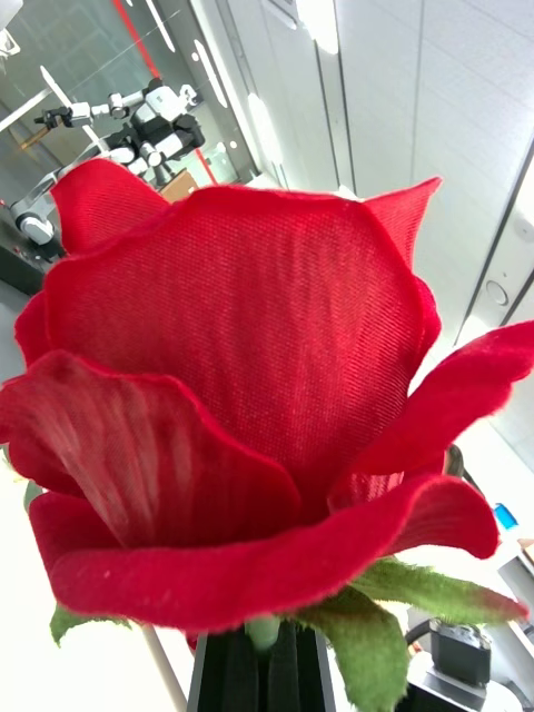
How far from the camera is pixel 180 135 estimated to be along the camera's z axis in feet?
8.070

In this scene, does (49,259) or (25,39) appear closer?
(49,259)

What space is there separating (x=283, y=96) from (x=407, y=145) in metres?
2.108

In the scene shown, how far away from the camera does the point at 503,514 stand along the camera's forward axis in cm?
499.5

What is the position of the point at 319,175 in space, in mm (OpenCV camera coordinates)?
(686, -2259, 5418)

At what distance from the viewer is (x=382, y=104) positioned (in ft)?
11.281

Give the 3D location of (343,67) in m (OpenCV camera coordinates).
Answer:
(0.651, -2.403, 3.586)

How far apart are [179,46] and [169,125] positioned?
4.098 metres

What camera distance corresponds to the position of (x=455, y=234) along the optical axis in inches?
145.22

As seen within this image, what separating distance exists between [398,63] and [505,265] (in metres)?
1.647

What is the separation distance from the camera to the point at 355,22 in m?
3.106

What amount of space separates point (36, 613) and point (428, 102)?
3.501 meters

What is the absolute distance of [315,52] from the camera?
12.467ft

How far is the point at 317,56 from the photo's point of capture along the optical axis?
3.793 m

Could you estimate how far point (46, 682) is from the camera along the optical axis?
1.209 ft

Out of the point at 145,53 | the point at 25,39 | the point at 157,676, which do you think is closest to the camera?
the point at 157,676

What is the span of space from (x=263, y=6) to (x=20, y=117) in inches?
105.37

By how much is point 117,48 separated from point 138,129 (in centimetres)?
381.1

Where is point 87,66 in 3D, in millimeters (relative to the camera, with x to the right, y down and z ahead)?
(-2141, -3510, 5208)

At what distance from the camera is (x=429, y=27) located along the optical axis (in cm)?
255.0

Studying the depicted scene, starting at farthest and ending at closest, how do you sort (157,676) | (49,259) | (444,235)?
(444,235) > (49,259) > (157,676)

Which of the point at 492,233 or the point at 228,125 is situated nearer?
the point at 492,233

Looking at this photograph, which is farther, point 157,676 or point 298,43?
point 298,43
